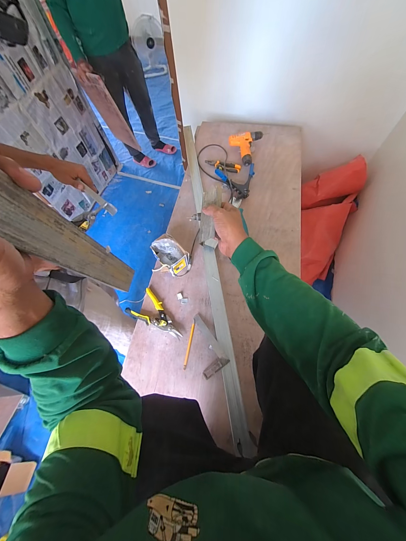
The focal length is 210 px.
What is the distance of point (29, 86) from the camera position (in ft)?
3.927

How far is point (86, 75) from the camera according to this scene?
1296 millimetres

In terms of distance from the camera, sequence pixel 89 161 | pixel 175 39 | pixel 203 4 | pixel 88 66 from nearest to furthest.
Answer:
pixel 203 4, pixel 175 39, pixel 88 66, pixel 89 161

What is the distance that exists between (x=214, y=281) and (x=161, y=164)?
1.808m

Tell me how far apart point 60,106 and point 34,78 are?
0.188 m

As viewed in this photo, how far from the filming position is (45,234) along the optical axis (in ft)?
0.693

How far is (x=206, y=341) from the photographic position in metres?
0.756

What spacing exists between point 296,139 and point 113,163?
168.5 centimetres

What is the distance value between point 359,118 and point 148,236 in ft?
5.378

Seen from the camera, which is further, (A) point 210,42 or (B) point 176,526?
(A) point 210,42

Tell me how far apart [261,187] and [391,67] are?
33.06 inches

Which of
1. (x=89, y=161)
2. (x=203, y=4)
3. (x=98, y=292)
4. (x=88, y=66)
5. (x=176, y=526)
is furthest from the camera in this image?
(x=89, y=161)

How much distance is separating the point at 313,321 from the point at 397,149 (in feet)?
4.377

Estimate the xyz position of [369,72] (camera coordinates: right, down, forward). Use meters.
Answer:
(0.863, -1.021, 1.080)

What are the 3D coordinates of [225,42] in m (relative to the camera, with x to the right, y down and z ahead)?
(0.126, -1.250, 1.149)

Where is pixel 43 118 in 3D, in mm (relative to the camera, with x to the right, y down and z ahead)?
(-1005, -956, 1321)

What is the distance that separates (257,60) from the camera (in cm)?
121.3

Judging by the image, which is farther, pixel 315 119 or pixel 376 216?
pixel 315 119

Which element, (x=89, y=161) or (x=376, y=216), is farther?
(x=89, y=161)

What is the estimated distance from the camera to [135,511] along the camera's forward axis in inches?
9.28

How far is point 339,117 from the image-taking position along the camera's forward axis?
1279 millimetres

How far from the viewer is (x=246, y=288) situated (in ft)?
1.289

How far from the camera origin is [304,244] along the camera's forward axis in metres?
1.365
